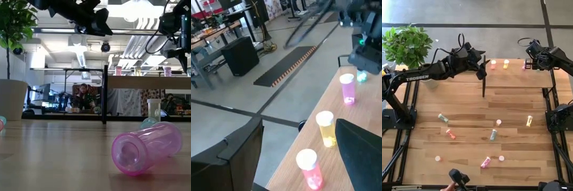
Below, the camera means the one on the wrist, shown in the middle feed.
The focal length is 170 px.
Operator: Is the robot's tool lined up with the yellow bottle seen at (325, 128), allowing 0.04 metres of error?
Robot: No.
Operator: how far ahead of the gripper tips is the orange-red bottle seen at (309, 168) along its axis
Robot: I'd say 7.0 centimetres.
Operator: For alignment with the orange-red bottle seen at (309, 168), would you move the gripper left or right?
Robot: Right, that's it.
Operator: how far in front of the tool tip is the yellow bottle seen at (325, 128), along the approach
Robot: It's 13.5 centimetres.
